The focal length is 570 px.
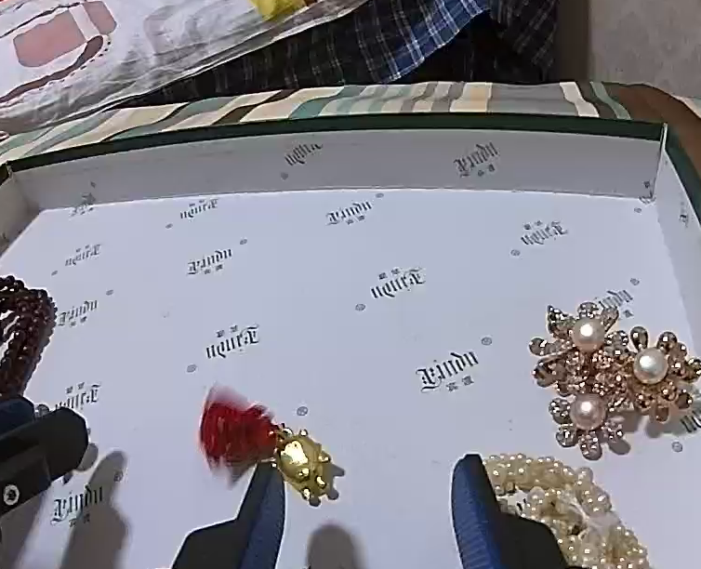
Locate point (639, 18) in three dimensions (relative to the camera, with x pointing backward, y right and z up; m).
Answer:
(-0.706, 0.423, 0.409)

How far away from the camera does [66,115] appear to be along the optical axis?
0.537 meters

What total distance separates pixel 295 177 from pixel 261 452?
0.135 meters

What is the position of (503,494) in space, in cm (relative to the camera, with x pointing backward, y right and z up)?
(-12.3, 3.6, -4.9)

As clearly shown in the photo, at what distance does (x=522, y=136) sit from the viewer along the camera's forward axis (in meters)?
0.211

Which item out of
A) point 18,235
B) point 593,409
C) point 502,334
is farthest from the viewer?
point 18,235

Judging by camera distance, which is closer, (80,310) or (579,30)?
(80,310)

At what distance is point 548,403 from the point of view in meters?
0.150

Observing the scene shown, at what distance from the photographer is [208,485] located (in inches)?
5.81

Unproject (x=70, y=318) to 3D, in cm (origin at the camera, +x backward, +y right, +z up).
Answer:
(-21.3, -11.5, -1.2)

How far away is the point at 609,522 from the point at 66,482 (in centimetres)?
15.3

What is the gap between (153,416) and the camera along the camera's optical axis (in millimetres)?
169

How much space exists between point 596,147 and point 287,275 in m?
0.129

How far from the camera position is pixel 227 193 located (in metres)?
0.258

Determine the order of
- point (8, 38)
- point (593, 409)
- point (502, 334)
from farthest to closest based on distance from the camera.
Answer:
point (8, 38) → point (502, 334) → point (593, 409)

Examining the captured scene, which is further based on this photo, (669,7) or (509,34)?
(509,34)

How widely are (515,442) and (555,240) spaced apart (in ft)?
0.287

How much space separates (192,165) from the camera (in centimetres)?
25.3

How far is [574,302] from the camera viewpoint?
177mm

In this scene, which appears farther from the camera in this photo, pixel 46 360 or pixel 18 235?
pixel 18 235

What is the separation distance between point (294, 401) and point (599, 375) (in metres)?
0.087

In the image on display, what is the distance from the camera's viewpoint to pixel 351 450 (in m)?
0.150

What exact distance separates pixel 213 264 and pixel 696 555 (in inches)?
7.60
